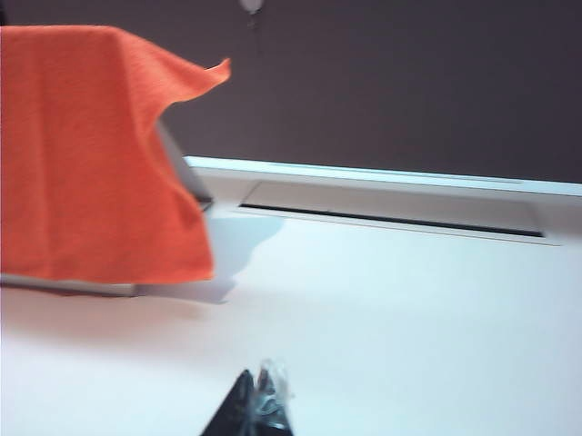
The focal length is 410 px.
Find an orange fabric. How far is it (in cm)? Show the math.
Location: (97, 209)
Endpoints: (109, 282), (115, 28)
Size in the image = sqrt((115 - 109)^2 + (282 - 28)^2) = 254 px
Real size: about 21.3 cm
Distance from the camera = focal length * real size / size in the image = 410 * 21.3 / 254 = 34.4 cm
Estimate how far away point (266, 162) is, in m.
0.654
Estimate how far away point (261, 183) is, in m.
0.628
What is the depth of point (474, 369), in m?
0.302
